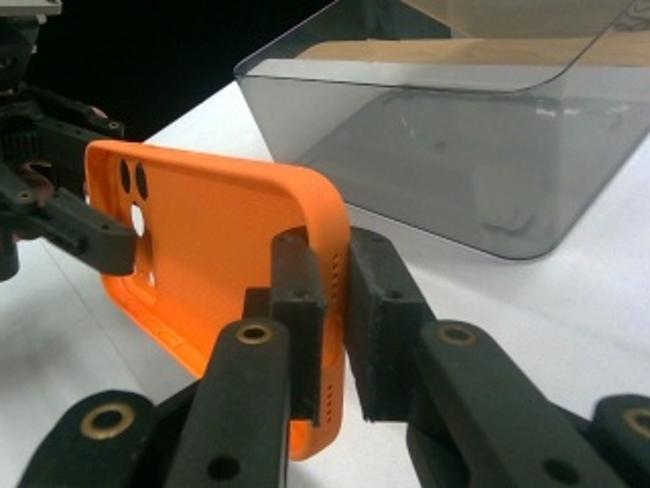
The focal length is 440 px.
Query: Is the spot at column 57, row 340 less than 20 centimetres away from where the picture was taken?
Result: no
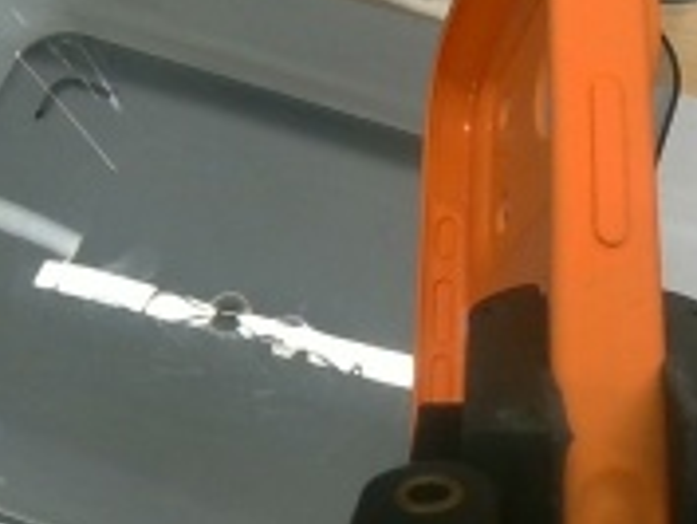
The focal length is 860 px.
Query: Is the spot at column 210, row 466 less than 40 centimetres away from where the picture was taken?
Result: yes
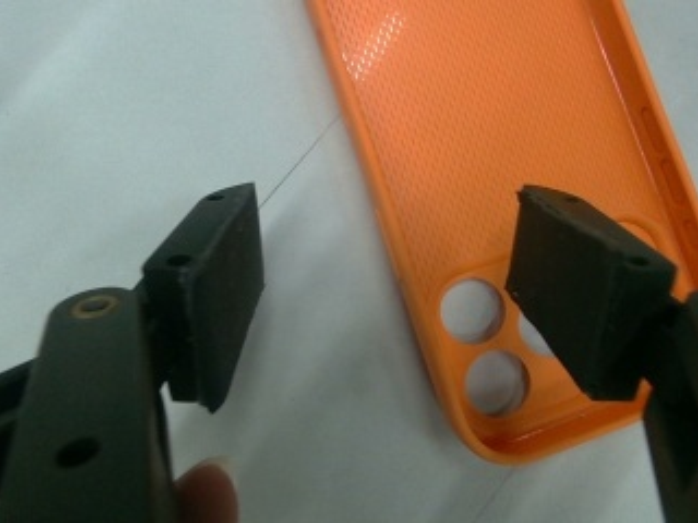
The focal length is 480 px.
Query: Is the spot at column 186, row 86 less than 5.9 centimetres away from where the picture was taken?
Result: no
